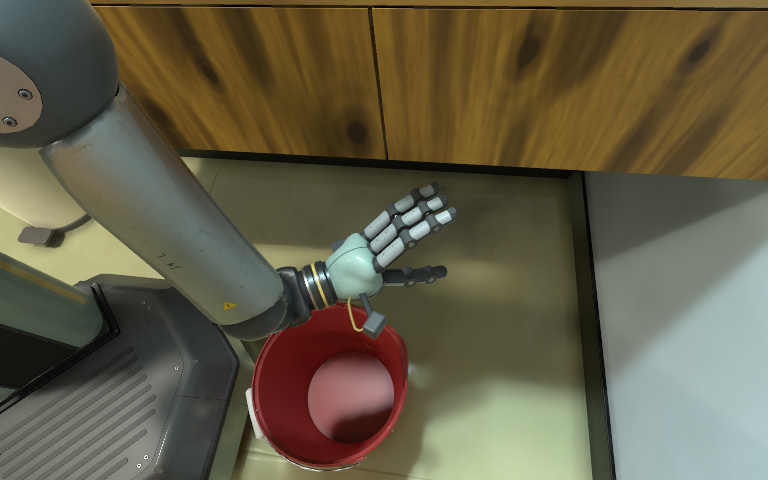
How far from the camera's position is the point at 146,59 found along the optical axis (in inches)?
15.74

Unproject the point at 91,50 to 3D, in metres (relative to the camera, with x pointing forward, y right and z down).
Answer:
(0.213, -0.151, -0.098)

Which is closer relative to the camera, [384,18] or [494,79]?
[384,18]

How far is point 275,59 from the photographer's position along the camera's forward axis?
1.246 ft

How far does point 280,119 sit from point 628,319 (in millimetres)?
710

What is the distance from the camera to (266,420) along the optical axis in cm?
72.7

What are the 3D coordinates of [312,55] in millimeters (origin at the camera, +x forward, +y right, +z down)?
(370, -64, -165)

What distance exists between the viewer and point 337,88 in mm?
401

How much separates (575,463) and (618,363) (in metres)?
0.25

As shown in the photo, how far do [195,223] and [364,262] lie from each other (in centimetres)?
21.7

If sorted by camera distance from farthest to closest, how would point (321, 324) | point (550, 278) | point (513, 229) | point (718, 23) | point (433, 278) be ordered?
point (513, 229)
point (550, 278)
point (321, 324)
point (433, 278)
point (718, 23)

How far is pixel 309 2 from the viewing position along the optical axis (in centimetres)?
32.5

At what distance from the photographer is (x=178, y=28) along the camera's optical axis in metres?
0.36

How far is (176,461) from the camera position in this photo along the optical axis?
0.72 m

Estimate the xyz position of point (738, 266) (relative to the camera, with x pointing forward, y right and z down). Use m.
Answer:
(0.502, 0.430, 0.032)

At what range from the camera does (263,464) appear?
36.02 inches

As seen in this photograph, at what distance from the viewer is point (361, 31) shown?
0.34 meters

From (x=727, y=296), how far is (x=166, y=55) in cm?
69.2

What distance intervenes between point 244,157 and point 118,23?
3.129 feet

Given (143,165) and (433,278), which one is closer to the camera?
(143,165)

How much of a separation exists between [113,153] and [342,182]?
3.302ft

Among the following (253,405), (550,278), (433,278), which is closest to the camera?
(433,278)

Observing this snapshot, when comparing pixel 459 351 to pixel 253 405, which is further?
pixel 459 351
